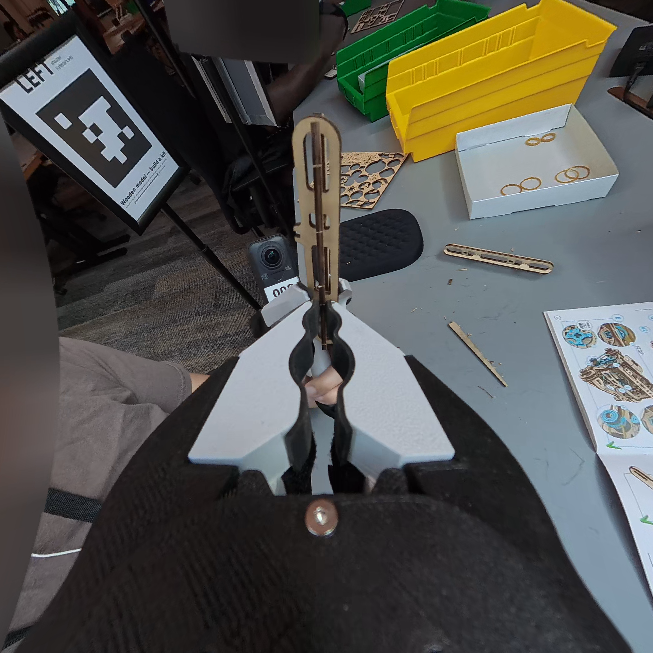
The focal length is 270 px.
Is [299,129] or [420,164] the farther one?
[420,164]

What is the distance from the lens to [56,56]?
0.489 meters

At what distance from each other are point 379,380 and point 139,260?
100.39 inches

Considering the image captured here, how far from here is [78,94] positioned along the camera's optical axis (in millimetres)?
525

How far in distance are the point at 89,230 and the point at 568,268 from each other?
3.503m

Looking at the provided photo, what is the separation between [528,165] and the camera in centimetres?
44.2

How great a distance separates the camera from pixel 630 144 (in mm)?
400

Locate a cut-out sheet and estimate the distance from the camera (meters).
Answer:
(367, 177), 0.552 meters

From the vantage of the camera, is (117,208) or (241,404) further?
(117,208)

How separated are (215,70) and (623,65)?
755mm

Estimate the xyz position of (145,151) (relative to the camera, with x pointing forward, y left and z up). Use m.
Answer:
(0.647, 0.429, 0.413)

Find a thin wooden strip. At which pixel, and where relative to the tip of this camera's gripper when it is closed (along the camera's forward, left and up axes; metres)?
[318,226], offset (-0.040, 0.002, 0.028)

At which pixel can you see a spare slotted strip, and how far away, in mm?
(498, 257), 372 mm

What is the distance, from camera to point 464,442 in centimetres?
6.7

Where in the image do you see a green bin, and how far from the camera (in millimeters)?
(388,46), 713 millimeters

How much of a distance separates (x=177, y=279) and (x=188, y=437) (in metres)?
2.048

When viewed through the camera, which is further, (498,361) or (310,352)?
(498,361)

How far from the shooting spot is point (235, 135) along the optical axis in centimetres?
96.9

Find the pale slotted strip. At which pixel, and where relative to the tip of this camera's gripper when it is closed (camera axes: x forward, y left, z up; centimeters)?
(304, 183), offset (-4.7, 0.7, 4.2)

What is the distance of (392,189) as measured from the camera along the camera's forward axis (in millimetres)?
516

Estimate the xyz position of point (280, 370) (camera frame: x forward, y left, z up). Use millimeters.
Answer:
(89, 15, -14)

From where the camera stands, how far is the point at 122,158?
0.609 metres

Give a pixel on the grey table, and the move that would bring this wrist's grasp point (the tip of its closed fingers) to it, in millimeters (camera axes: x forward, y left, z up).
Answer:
(520, 429), offset (125, -199, -117)
